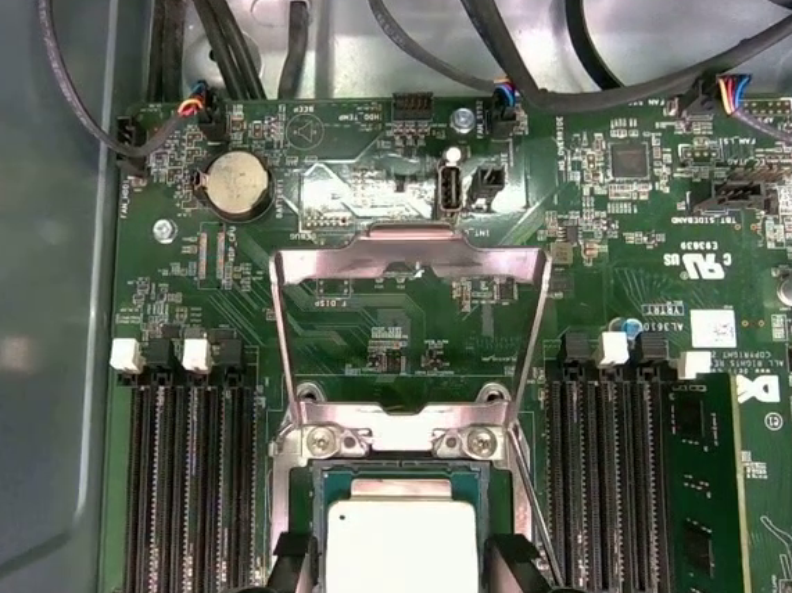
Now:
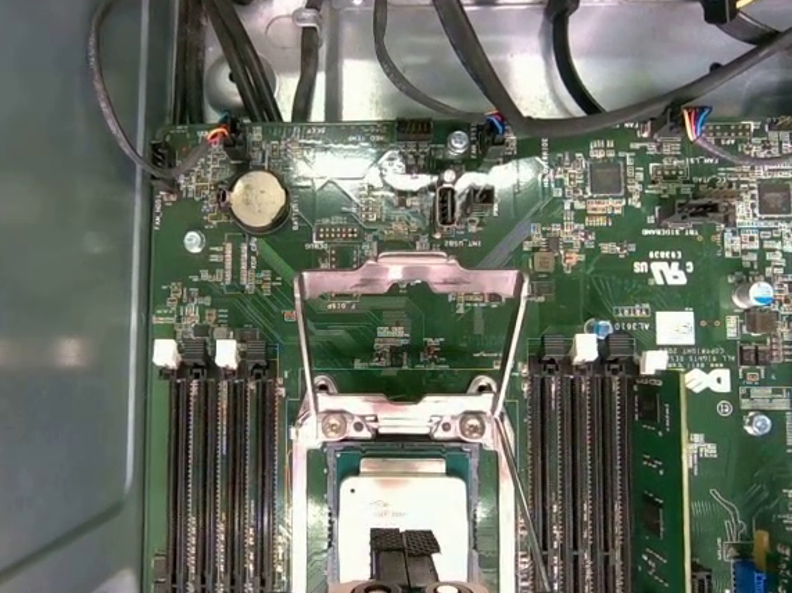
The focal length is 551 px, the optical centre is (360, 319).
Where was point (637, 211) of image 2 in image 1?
[665, 196]
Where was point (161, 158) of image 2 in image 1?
[128, 137]
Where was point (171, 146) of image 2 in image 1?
[141, 124]
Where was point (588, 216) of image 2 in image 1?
[611, 203]
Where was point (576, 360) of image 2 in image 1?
[603, 363]
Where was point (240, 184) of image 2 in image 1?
[217, 166]
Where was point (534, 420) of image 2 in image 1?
[554, 434]
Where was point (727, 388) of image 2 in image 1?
[776, 398]
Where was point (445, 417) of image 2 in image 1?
[451, 431]
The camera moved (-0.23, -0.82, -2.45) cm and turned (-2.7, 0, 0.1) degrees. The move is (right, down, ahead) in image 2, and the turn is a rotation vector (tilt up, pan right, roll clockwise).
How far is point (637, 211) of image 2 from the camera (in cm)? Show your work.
Same point in image 1: (665, 196)
Lens distortion: small
Without the rotation = (665, 196) rotated by (2.7, 0, -0.1) degrees = (668, 168)
Shift in y = 168 - 211 = -43 px
Pixels from centre = 168 - 319 = -151 px
Depth = (focal length × move down - pixels from centre × move ahead) / shift = (551 × (-0.82) - (-151) × (-2.45)) / (-43) = (-451.82 - 369.95) / (-43) = -821.77 / (-43) = 19.1 cm
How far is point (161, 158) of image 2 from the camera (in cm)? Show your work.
Same point in image 1: (128, 137)
Lens distortion: small
Without the rotation = (128, 137) rotated by (2.7, 0, -0.1) degrees = (124, 108)
Shift in y = 108 - 158 = -50 px
Pixels from centre = 108 - 319 = -211 px
Depth = (focal length × move down - pixels from centre × move ahead) / shift = (551 × (-0.82) - (-211) × (-2.45)) / (-50) = (-451.82 - 516.95) / (-50) = -968.77 / (-50) = 19.4 cm
